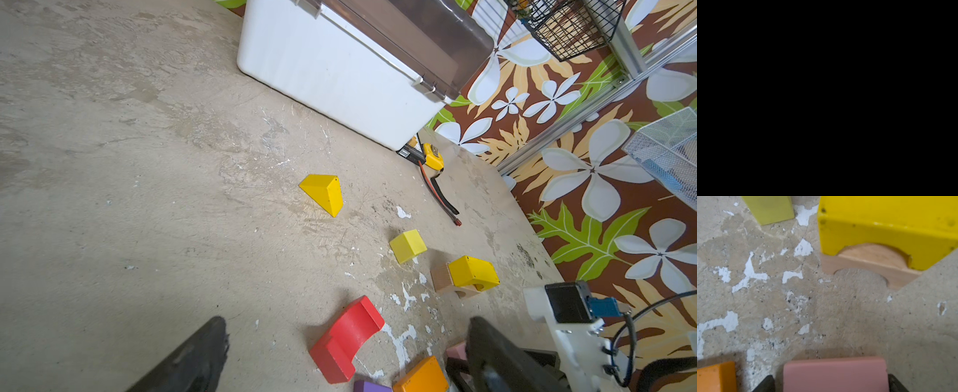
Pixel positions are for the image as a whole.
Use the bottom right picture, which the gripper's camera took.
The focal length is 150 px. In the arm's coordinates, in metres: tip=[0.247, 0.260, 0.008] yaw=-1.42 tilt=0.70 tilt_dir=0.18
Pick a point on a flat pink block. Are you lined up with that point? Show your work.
Flat pink block: at (837, 390)
Going straight down, the gripper lands at: (827, 384)
Gap right in the image ≈ 0.005 m
Gap up in the image ≈ -0.001 m
Image right, in the arm's axes = (cos(yaw), sin(yaw)) = (cos(-1.42), sin(-1.42)) = (0.150, -0.989)
Image up, in the arm's axes = (-sin(yaw), cos(yaw)) = (0.989, 0.150)
Move = gap right × image right + gap up × image up = 0.005 × (0.150, -0.989) + (-0.001) × (0.989, 0.150) = (0.000, -0.005) m
Goal = tip + move = (0.247, 0.260) + (0.000, -0.005) = (0.247, 0.255) m
Distance to move = √(0.000² + (-0.005)²) = 0.005 m
Lined up (within 0.02 m)? 0.005 < 0.02, so yes
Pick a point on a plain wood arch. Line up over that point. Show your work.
Plain wood arch: at (870, 261)
Going straight down, the gripper lands at: (827, 384)
Gap right in the image ≈ 0.024 m
Gap up in the image ≈ 0.066 m
Image right, in the arm's axes = (cos(yaw), sin(yaw)) = (cos(-1.42), sin(-1.42)) = (0.150, -0.989)
Image up, in the arm's axes = (-sin(yaw), cos(yaw)) = (0.989, 0.150)
Move = gap right × image right + gap up × image up = 0.024 × (0.150, -0.989) + 0.066 × (0.989, 0.150) = (0.069, -0.014) m
Goal = tip + move = (0.247, 0.260) + (0.069, -0.014) = (0.316, 0.246) m
Distance to move = √(0.069² + (-0.014)²) = 0.070 m
Already lined up (within 0.02 m)? 0.070 ≥ 0.02, so no
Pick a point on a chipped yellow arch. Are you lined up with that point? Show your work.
Chipped yellow arch: at (893, 213)
Going straight down, the gripper lands at: (827, 384)
Gap right in the image ≈ 0.026 m
Gap up in the image ≈ 0.070 m
Image right, in the arm's axes = (cos(yaw), sin(yaw)) = (cos(-1.42), sin(-1.42)) = (0.150, -0.989)
Image up, in the arm's axes = (-sin(yaw), cos(yaw)) = (0.989, 0.150)
Move = gap right × image right + gap up × image up = 0.026 × (0.150, -0.989) + 0.070 × (0.989, 0.150) = (0.073, -0.015) m
Goal = tip + move = (0.247, 0.260) + (0.073, -0.015) = (0.320, 0.245) m
Distance to move = √(0.073² + (-0.015)²) = 0.075 m
Lined up (within 0.02 m)? 0.075 ≥ 0.02, so no
